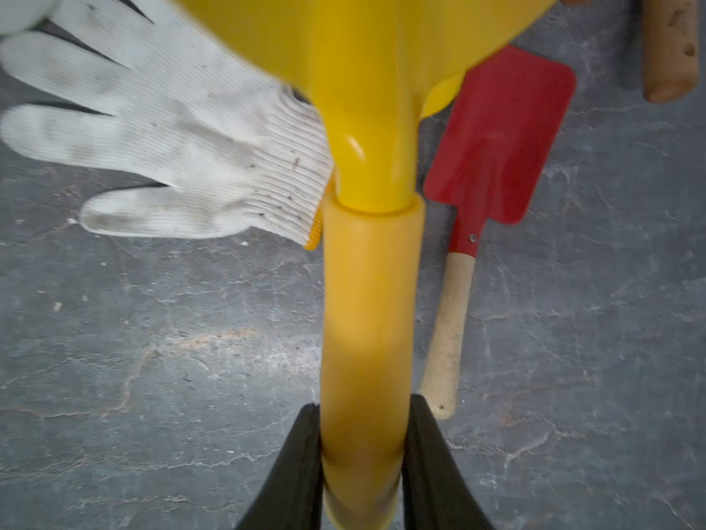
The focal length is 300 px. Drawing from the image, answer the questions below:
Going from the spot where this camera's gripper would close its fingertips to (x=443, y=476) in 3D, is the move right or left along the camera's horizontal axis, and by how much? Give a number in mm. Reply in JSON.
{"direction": "right", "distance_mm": 17}

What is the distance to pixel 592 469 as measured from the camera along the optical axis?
0.727 feet

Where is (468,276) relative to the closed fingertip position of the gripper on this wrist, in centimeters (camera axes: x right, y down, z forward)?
(6.8, -4.1, 8.4)

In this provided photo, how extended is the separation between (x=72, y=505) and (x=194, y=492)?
0.284 ft

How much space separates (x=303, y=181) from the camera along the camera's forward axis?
7.25 inches

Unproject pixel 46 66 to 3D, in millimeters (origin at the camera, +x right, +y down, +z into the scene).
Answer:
(-182, -110, 177)

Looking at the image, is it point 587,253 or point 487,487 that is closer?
point 587,253

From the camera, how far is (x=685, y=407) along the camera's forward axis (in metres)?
0.216

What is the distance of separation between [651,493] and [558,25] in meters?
0.323

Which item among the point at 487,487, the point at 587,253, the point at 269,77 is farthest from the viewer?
the point at 487,487

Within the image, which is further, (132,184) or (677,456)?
(677,456)

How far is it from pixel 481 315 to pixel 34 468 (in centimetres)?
33.0

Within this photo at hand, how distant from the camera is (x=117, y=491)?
220 mm

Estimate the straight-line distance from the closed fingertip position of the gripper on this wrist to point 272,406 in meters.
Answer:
0.137

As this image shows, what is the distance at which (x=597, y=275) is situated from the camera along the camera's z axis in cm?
20.3

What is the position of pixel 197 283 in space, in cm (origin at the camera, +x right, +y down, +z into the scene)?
(-10.3, 1.1, 20.1)

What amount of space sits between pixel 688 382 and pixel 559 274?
0.126m

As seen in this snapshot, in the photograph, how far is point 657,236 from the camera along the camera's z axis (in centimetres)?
20.0

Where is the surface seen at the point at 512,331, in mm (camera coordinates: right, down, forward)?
(113, 43, 208)

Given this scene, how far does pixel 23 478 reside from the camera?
21.9cm

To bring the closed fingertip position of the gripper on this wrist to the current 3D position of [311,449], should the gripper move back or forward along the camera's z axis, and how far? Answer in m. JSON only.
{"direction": "back", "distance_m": 0.018}

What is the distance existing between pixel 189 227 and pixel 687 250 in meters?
0.335

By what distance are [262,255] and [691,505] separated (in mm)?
368

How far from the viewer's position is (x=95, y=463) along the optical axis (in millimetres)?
218

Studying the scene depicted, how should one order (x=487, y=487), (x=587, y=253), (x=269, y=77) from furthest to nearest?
(x=487, y=487), (x=587, y=253), (x=269, y=77)

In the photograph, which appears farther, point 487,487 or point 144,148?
point 487,487

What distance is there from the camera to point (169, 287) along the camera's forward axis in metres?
0.202
